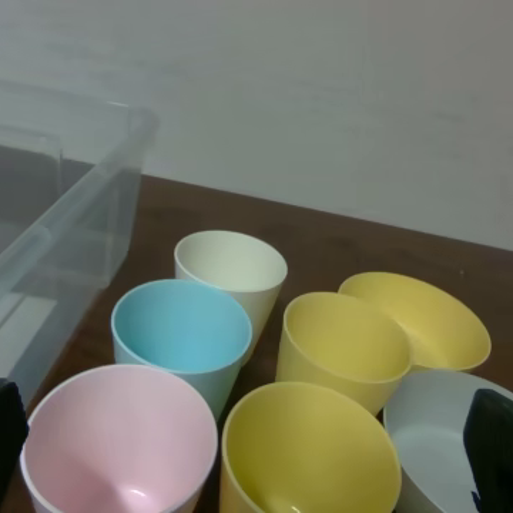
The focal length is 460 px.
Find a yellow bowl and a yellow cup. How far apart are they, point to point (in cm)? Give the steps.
Yellow bowl: pixel (345, 344), depth ~ 31.1 cm
Yellow cup: pixel (446, 329), depth ~ 39.3 cm
Gap across the image ~ 10.6 cm
Depth gap = 39.3 - 31.1 = 8.2 cm
Straight-line distance = sqrt(gap across the image**2 + depth gap**2) = sqrt(10.6**2 + 8.2**2) = 13.4 cm
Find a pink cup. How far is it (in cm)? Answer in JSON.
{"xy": [120, 448], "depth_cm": 23.7}
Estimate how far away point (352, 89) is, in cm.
53.5
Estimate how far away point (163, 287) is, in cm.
27.6
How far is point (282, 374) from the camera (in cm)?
27.0
